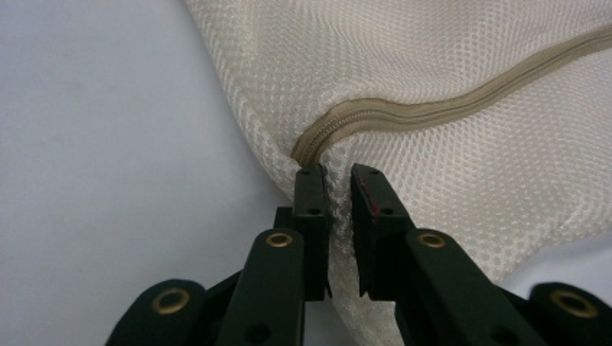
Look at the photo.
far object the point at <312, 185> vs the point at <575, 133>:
the point at <575, 133>
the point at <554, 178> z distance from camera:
13.5 centimetres
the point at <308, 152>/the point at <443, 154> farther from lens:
the point at <443, 154>
